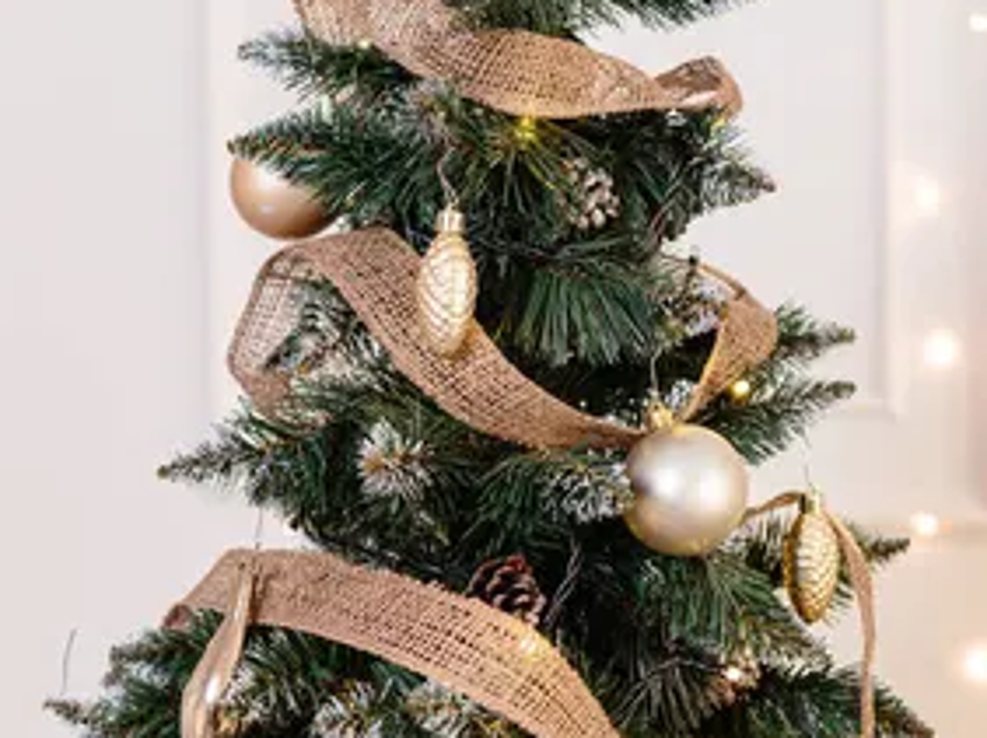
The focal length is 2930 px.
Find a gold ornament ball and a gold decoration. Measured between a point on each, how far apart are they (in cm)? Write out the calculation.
Gold ornament ball: at (684, 491), depth ≈ 144.8 cm
Gold decoration: at (211, 697), depth ≈ 142.6 cm
Gap in the image plane ≈ 25.1 cm
Depth gap = 144.8 - 142.6 = 2.2 cm
Straight-line distance = sqrt(gap in the image plane^2 + depth gap^2) = sqrt(25.1^2 + 2.2^2) = 25.2 cm
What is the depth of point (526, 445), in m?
1.491
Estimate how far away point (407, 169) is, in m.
1.554
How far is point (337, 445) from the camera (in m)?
1.527
